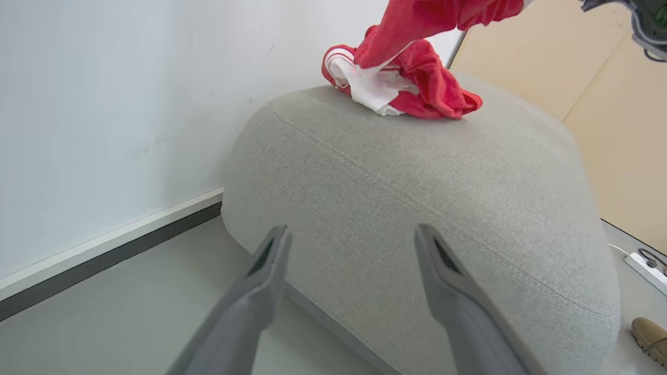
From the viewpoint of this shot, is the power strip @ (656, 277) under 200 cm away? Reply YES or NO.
YES

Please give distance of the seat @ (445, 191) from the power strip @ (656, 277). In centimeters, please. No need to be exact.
About 137 cm

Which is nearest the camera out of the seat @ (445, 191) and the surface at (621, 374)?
The seat @ (445, 191)

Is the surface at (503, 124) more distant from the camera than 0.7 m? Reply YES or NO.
NO

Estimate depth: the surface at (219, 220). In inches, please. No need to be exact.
About 26 in

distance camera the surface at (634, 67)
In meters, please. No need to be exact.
About 1.17 m

